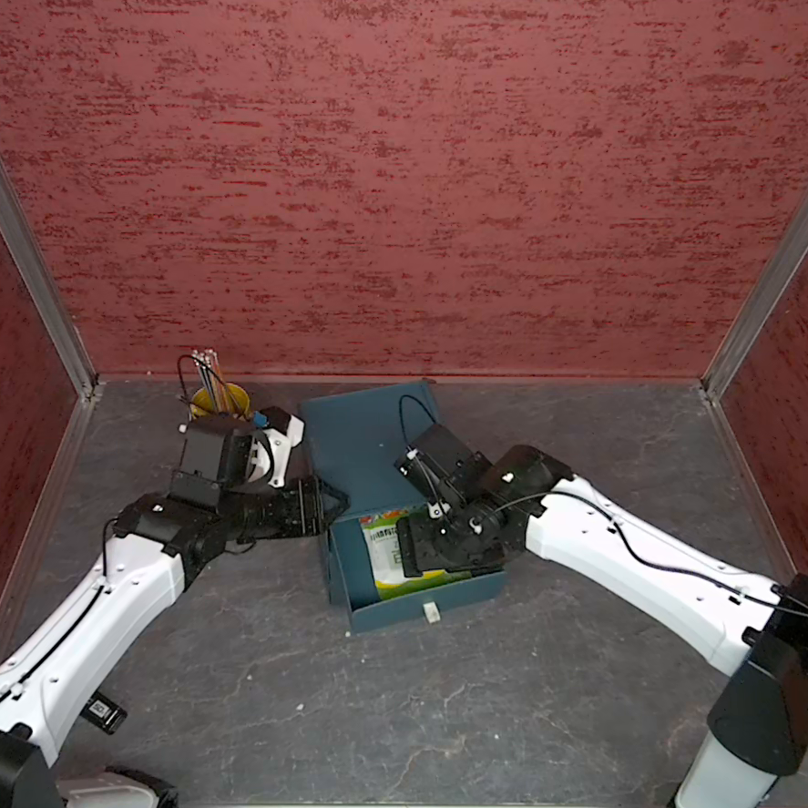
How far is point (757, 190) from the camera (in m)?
0.982
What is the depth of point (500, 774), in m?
0.811
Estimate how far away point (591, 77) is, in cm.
84.8
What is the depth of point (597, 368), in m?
1.259
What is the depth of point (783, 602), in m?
0.468
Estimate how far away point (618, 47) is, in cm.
82.4
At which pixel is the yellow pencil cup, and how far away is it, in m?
(230, 397), 1.079 m
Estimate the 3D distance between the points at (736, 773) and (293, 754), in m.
0.499
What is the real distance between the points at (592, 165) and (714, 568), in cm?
67.4
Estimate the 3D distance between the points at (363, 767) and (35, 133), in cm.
95.0
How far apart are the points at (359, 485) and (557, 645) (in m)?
0.370
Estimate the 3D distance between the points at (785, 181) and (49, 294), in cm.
116.0
